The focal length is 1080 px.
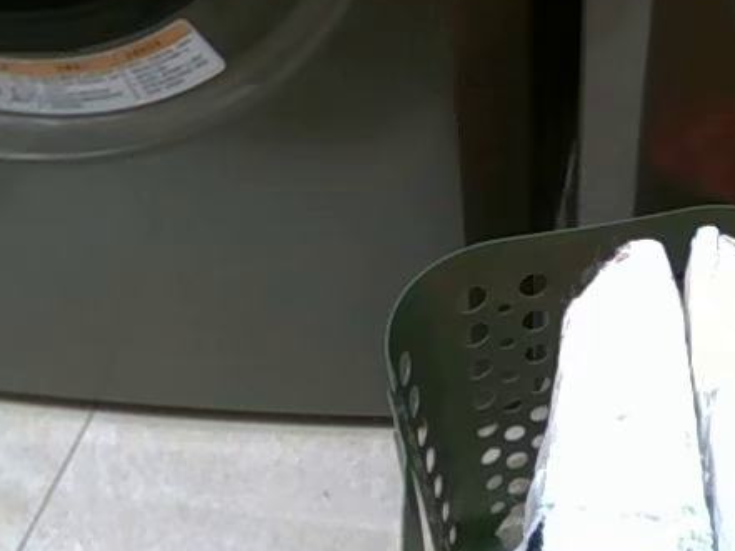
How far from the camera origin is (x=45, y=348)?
0.908 m

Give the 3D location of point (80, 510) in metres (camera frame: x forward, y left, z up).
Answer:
(0.898, 0.216, -0.182)

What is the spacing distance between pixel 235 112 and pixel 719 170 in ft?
0.974

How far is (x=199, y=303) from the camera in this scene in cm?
83.6

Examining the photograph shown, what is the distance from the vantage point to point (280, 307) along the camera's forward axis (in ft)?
2.692

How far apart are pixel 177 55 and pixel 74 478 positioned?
0.380 m

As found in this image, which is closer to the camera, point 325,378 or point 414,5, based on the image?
point 414,5

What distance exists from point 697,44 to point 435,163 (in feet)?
0.628

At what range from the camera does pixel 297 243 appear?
0.771 meters

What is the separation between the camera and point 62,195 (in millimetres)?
781

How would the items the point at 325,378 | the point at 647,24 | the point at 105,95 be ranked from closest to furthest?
the point at 647,24 < the point at 105,95 < the point at 325,378

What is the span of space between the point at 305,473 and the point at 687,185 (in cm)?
40.8

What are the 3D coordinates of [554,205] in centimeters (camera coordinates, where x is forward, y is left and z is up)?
(75.4, -13.0, 5.0)

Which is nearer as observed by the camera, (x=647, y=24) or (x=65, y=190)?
(x=647, y=24)

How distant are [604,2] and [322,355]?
0.375 m

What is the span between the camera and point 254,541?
85.9 cm

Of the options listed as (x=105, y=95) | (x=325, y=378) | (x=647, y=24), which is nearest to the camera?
(x=647, y=24)

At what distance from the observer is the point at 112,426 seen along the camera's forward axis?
0.950 metres

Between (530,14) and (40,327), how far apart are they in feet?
1.516

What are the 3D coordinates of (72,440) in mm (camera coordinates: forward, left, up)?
(946, 233, -134)

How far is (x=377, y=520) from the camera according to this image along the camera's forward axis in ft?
2.811

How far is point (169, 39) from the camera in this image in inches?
27.77

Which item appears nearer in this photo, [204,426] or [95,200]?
[95,200]
